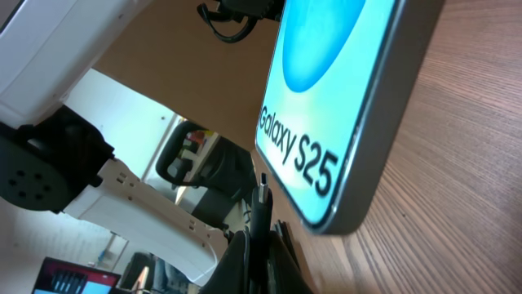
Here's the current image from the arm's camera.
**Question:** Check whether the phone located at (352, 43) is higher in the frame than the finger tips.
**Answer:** Yes.

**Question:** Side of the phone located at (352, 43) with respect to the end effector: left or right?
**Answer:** Right.

